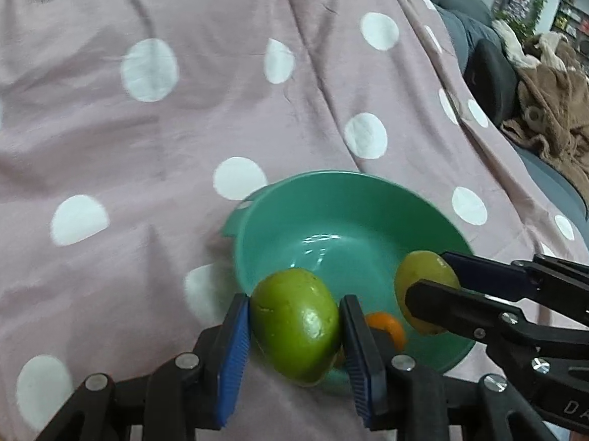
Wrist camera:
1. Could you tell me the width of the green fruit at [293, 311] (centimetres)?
3.2 centimetres
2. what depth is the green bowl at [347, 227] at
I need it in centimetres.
32.8 centimetres
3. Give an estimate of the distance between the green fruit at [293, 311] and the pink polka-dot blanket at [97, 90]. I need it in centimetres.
29.6 centimetres
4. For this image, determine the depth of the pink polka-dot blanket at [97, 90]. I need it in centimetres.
24.2 centimetres
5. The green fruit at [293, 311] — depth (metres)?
0.102 metres
